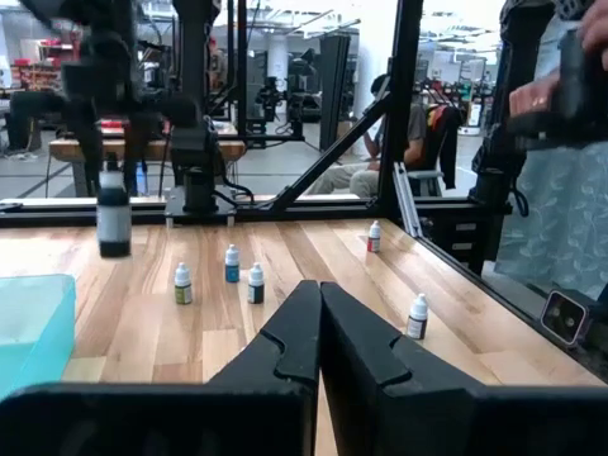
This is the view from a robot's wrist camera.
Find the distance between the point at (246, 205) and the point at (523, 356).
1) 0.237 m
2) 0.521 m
2) 0.521 m

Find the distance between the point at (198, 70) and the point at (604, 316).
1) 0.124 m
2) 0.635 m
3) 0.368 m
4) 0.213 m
2) 0.635 m

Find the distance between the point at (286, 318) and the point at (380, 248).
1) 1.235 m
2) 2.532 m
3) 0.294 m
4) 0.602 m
4) 0.602 m

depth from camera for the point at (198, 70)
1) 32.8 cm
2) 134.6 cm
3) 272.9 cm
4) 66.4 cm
4) 66.4 cm

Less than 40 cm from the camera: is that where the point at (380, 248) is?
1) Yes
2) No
2) No

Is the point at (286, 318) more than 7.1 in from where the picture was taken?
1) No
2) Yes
1) No

